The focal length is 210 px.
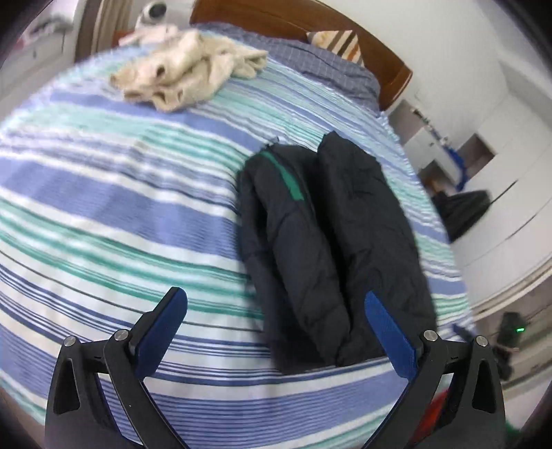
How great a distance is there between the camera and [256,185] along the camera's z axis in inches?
9.66

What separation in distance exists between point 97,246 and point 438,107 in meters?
2.693

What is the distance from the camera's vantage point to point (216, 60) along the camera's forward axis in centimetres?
45.4

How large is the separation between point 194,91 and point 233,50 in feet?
1.235

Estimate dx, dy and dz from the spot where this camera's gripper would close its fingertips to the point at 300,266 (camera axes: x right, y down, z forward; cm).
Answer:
(2.4, -0.1, 6.0)

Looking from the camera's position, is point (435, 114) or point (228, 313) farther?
point (435, 114)

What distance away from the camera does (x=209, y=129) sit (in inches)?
13.29

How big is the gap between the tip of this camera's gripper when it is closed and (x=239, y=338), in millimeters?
101

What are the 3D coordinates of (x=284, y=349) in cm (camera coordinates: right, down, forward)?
(1.0, 12.0, 18.9)

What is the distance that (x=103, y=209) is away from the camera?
0.187 metres

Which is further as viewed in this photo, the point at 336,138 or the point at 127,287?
the point at 336,138

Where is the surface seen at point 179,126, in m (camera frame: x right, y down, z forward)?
(-0.162, -0.174, 0.307)

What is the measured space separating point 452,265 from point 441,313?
12.87 inches

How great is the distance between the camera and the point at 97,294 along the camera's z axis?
14.3 cm

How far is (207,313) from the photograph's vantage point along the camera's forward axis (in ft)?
0.628

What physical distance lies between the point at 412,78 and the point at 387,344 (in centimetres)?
230.4

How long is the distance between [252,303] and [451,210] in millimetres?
2113

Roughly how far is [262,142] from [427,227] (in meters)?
0.631

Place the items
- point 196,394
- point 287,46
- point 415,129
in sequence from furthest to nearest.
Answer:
point 415,129 → point 287,46 → point 196,394

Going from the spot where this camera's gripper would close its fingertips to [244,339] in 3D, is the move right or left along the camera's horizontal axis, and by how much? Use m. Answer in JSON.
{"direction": "left", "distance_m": 0.030}

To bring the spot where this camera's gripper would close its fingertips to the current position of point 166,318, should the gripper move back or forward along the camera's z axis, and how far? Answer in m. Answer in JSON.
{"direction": "back", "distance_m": 0.052}

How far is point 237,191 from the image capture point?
11.61 inches

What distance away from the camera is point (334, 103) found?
35.32 inches

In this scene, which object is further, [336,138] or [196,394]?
[336,138]

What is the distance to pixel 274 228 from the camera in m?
0.214

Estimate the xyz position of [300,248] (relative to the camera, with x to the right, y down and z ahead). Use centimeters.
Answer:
(2.4, 1.8, 19.7)

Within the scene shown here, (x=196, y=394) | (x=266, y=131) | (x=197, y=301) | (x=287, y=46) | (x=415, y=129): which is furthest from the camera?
(x=415, y=129)
